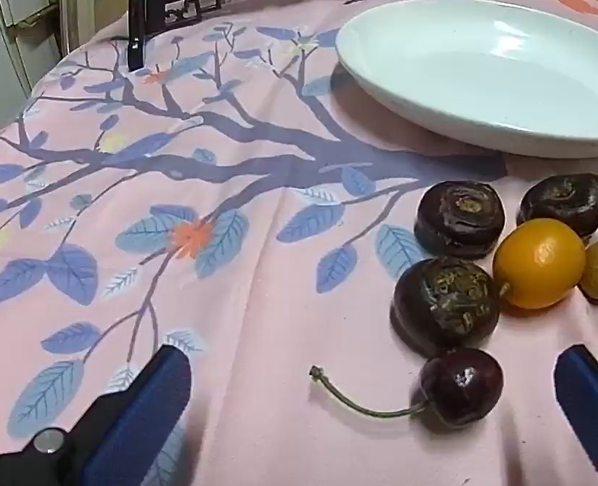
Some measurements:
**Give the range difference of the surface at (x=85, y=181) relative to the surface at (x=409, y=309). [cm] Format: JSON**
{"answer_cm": 11.7}

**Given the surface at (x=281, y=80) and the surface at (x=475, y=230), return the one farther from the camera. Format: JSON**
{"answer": "surface at (x=281, y=80)"}

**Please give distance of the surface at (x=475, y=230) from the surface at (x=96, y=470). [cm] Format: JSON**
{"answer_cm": 16.6}

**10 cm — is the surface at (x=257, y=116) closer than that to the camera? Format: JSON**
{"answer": false}

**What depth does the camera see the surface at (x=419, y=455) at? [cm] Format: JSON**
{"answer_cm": 13.2}

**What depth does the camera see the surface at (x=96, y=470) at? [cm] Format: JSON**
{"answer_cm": 7.0}

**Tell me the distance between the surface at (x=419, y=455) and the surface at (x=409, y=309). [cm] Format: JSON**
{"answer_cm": 5.2}

